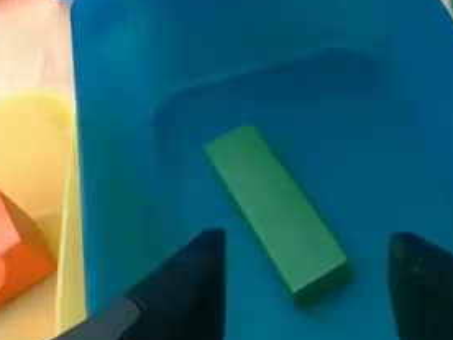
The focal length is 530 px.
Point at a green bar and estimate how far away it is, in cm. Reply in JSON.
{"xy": [301, 247], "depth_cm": 18.9}
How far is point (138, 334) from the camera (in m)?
0.065
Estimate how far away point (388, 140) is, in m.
0.224
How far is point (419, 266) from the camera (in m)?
0.088
